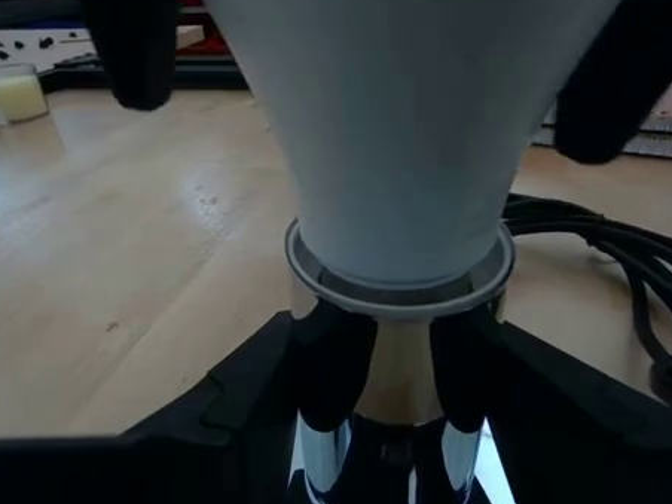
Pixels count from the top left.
Figure out whether point [271, 309] or point [433, 427] is nearer the camera.
Options: point [271, 309] | point [433, 427]

point [433, 427]

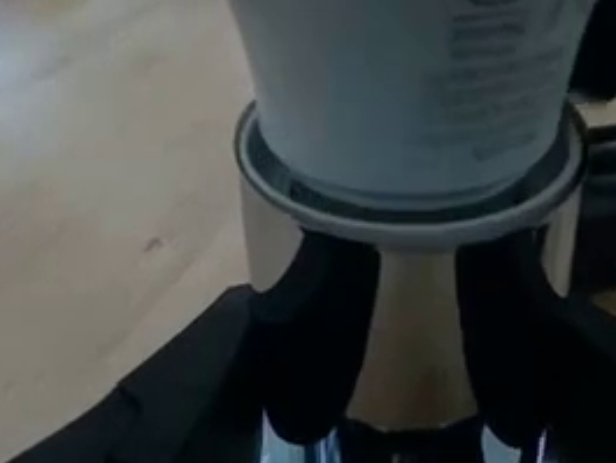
Figure out whether point [124, 236] or point [468, 233] is nearer the camera.
Options: point [124, 236] | point [468, 233]

point [468, 233]

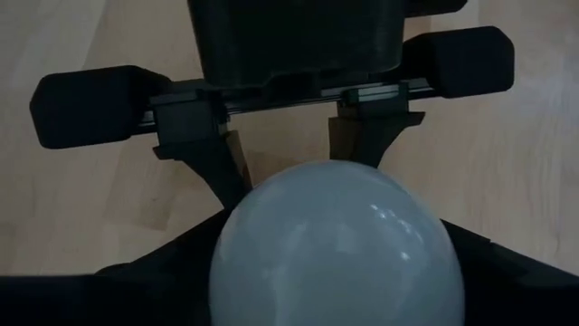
Figure out whether point [425, 251] or point [122, 72] is nearer the camera.
Options: point [122, 72] | point [425, 251]

point [425, 251]

